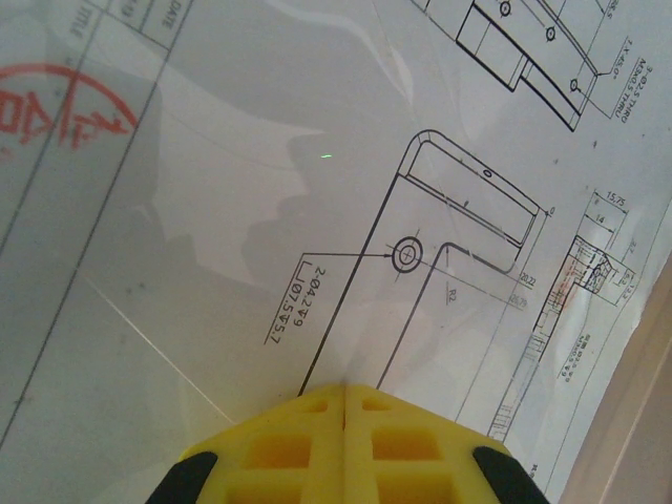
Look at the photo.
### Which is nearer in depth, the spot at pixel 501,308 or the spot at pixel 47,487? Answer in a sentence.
Depth-wise, of the spot at pixel 501,308 and the spot at pixel 47,487, the nearer is the spot at pixel 47,487.

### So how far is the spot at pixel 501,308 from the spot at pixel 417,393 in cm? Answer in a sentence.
A string stretched from the spot at pixel 501,308 to the spot at pixel 417,393 would measure 3.3 centimetres.

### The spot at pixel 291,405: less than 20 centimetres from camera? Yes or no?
Yes.

